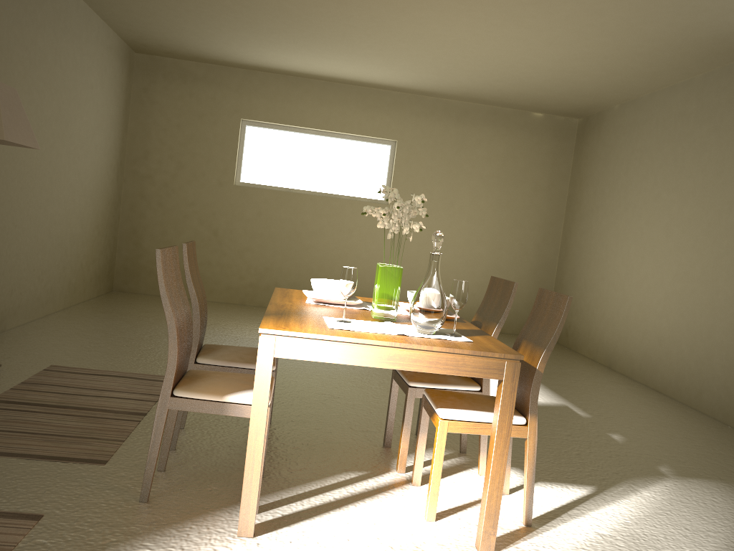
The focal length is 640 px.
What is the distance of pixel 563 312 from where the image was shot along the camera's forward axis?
2698 mm

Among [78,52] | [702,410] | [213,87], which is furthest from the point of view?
[213,87]

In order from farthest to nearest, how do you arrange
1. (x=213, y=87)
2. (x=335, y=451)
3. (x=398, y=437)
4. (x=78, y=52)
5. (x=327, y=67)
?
(x=213, y=87) > (x=327, y=67) > (x=78, y=52) > (x=398, y=437) > (x=335, y=451)

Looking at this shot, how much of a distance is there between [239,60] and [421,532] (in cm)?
645

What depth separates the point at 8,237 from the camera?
5.04m

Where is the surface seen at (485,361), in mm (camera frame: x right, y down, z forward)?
(449, 324, 2406)

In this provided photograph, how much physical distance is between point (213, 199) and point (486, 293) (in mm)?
5396

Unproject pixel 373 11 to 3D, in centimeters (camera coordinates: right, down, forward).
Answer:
(5, -221, 531)

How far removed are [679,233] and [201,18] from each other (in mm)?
4982

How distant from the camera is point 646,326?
6.33m

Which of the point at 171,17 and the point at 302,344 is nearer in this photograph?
the point at 302,344

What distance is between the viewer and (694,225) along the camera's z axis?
5.74m

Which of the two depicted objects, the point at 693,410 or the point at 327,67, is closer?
the point at 693,410

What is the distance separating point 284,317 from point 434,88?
19.3 feet

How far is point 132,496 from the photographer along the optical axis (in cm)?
259

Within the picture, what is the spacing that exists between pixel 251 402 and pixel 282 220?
5.88m

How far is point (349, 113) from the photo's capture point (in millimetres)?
8219

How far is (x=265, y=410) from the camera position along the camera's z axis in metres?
2.34

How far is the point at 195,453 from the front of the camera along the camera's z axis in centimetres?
311

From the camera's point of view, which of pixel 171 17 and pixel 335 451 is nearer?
pixel 335 451

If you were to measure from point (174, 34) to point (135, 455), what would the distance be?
521cm

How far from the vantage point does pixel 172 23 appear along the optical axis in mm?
6402

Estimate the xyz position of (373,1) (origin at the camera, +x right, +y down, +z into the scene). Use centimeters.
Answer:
(5, -219, 507)
